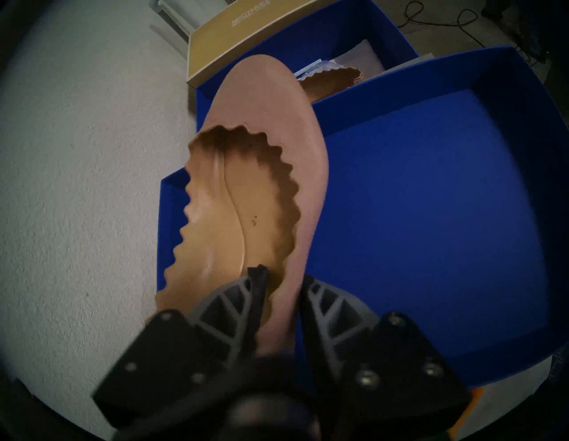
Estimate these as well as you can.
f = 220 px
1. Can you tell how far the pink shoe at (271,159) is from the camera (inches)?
4.9 inches
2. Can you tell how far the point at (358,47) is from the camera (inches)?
11.7 inches
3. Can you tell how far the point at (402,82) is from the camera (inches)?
4.9 inches
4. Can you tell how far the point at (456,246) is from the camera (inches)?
4.4 inches
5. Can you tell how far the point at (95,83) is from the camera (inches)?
8.8 inches
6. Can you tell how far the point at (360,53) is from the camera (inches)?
11.6 inches
